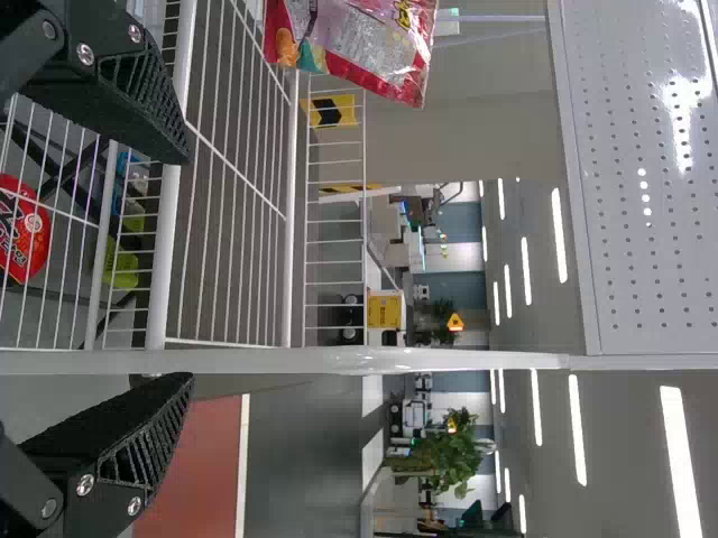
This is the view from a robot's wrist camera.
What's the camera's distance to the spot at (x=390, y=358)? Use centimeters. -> 27.0 cm
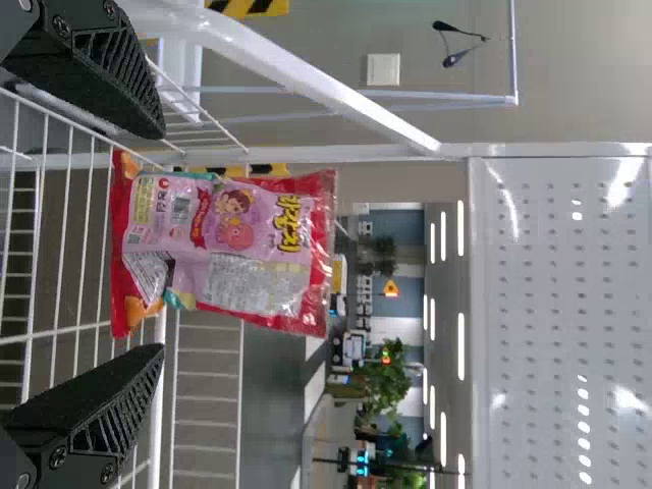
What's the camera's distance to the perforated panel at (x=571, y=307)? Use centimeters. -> 39.9 cm
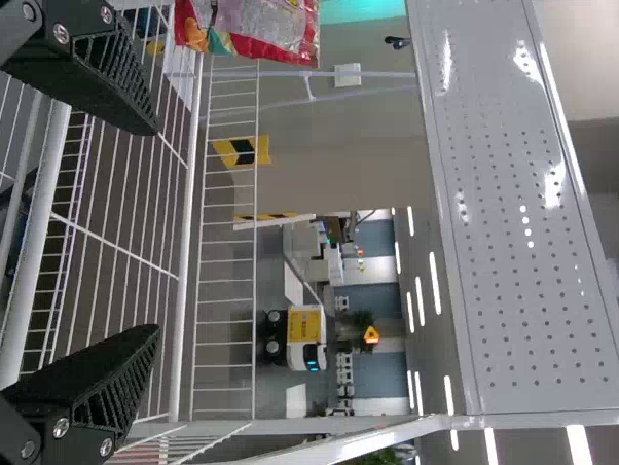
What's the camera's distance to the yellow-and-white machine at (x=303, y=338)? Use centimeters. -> 474.3 cm
